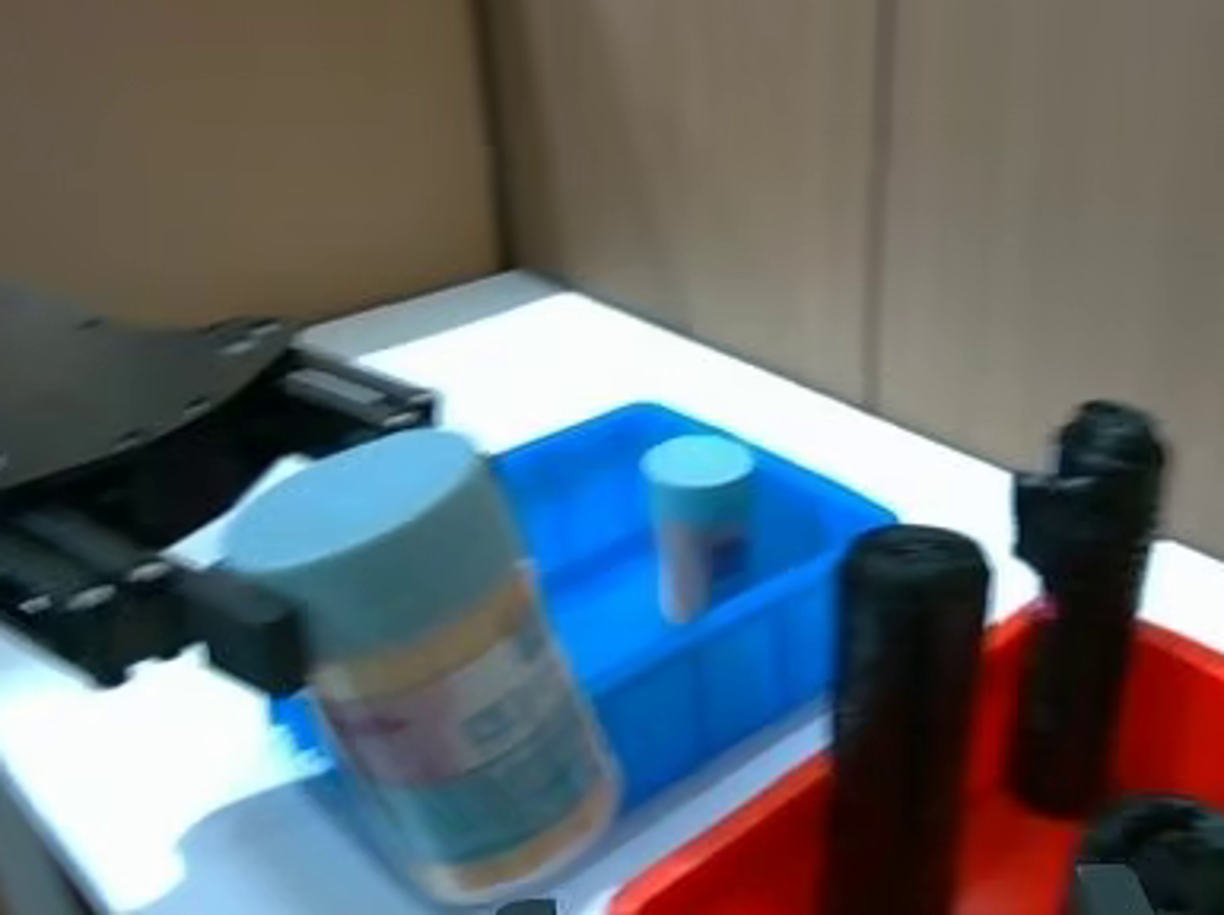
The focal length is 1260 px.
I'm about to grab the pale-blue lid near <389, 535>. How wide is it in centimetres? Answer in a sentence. The physical width of the pale-blue lid near <389, 535> comes out to 4.0 cm.
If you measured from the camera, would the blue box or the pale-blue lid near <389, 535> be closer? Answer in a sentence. The nearer to the camera, of the blue box and the pale-blue lid near <389, 535>, is the pale-blue lid.
